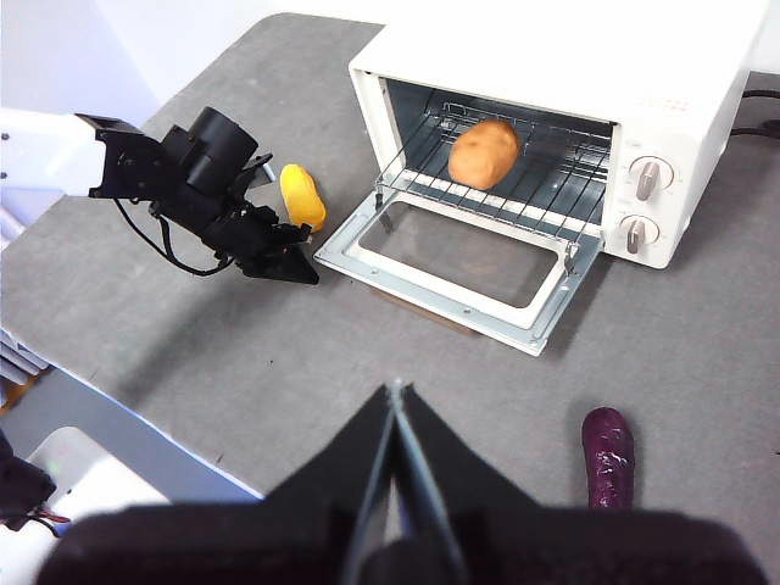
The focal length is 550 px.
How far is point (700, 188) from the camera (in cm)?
57.4
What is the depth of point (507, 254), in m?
0.660
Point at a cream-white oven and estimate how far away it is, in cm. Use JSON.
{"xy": [683, 110], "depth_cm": 45.8}
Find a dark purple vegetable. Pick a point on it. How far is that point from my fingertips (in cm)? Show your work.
Where the fingertips would meet: at (399, 396), depth ≈ 13.4 cm
Dark purple vegetable: at (607, 455), depth ≈ 46.4 cm
Forward = object depth - fingertip depth = 46.4 - 13.4 = 33.0 cm
Right of the fingertips ≈ 17.5 cm
Down from the fingertips ≈ 11.3 cm
Total distance = √(forward² + right² + down²) = √(33.0² + 17.5² + 11.3²) = 39.0 cm
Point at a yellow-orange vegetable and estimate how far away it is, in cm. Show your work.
Location: (301, 195)
Opposite edges: (284, 204), (318, 191)
Span in the image = √((318 - 284)² + (204 - 191)²) = 36 px
Actual span ≈ 4.9 cm
Distance from the camera = focal length · actual span / span in the image = 550 · 4.9 / 36 = 74.9 cm
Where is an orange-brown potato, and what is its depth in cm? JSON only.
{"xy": [483, 152], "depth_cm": 58.0}
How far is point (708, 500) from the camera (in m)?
0.467
